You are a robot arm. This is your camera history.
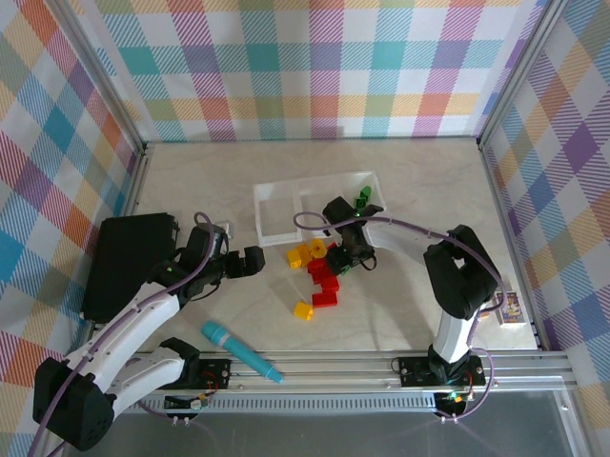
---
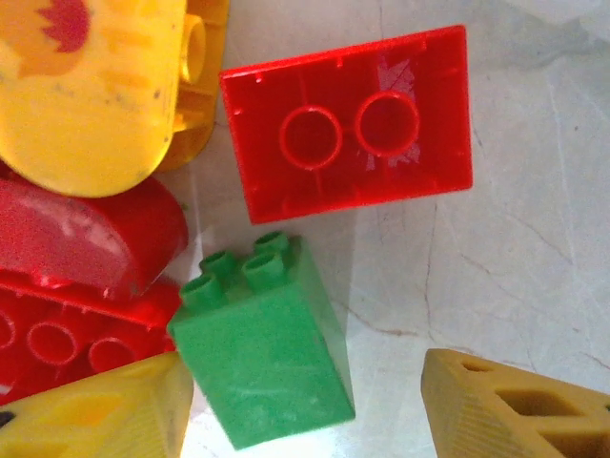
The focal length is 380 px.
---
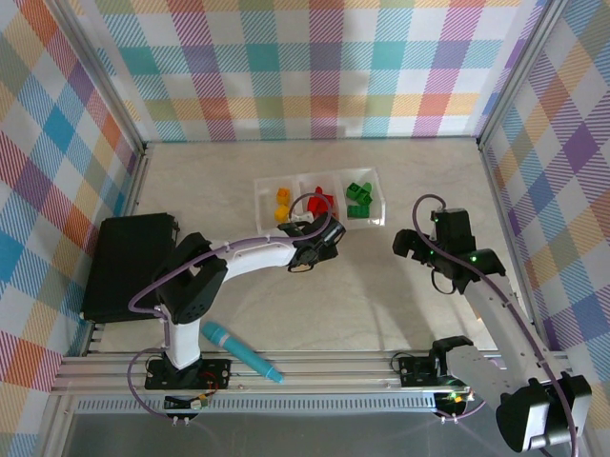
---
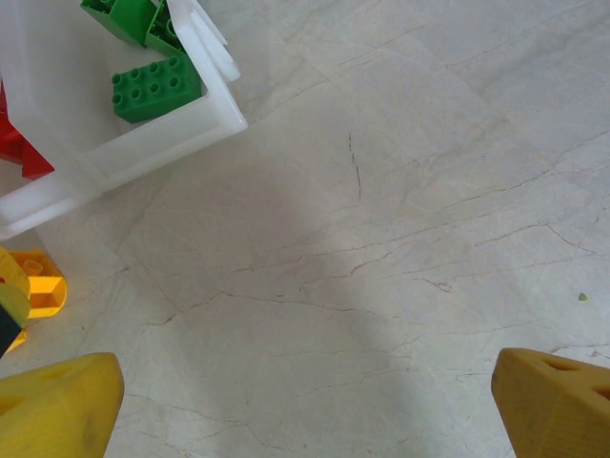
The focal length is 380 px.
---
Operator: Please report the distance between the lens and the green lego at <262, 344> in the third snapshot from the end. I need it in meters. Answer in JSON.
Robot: {"estimate_m": 0.08}
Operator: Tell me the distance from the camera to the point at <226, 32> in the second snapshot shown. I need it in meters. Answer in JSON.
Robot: {"estimate_m": 0.09}
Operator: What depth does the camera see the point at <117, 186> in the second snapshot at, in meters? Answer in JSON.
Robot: {"estimate_m": 0.07}
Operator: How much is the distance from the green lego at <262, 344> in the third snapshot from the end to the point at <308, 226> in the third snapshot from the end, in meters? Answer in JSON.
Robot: {"estimate_m": 0.04}
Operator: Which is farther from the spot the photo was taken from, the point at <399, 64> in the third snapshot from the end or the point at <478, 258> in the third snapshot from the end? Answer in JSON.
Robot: {"estimate": "point at <478, 258> in the third snapshot from the end"}
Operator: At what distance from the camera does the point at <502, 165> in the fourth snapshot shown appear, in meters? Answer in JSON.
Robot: {"estimate_m": 0.22}
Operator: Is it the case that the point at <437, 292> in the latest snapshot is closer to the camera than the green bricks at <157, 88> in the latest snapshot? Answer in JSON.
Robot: {"estimate": true}
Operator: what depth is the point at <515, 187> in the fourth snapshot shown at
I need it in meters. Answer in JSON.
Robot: {"estimate_m": 0.21}
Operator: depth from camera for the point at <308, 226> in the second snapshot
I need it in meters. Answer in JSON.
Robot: {"estimate_m": 0.11}
